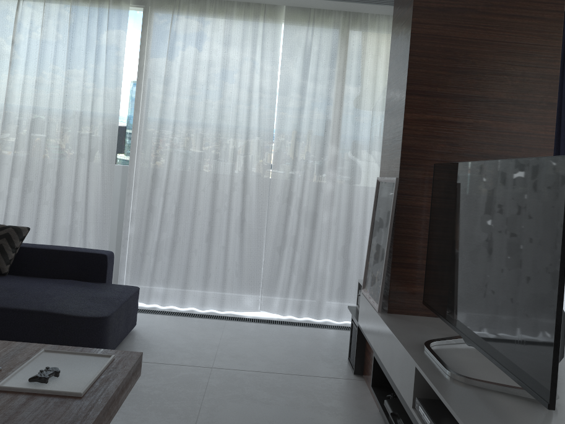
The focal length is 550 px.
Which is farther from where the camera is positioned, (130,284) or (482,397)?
(130,284)

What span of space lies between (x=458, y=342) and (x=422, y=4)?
168 centimetres

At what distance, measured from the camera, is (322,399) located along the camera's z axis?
300 centimetres

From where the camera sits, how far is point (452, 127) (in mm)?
2823

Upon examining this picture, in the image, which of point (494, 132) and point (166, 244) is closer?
point (494, 132)

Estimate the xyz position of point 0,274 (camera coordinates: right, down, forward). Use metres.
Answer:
(-1.89, 0.42, 3.70)

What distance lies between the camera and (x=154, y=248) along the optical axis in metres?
4.53

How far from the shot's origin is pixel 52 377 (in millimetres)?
2072

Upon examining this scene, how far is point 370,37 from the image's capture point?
4.47 m

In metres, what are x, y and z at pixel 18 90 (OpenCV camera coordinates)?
(-2.21, -1.02, 4.48)

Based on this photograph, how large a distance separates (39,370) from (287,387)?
1465 mm

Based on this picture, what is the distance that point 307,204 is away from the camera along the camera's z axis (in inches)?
180

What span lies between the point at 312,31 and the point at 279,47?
0.99ft

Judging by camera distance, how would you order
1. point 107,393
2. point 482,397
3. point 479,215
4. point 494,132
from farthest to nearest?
point 494,132 > point 479,215 > point 107,393 > point 482,397

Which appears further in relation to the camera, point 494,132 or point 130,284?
point 130,284

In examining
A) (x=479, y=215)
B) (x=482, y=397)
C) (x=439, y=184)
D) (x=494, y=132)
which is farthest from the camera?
(x=494, y=132)

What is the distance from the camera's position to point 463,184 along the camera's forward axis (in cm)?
232

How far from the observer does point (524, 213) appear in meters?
1.76

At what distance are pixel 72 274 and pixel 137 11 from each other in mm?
2253

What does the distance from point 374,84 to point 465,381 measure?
2983mm

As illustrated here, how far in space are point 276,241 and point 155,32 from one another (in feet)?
6.56

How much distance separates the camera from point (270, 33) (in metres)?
4.42

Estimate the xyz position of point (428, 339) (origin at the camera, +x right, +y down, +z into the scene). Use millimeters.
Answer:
(641, 556, 2467)
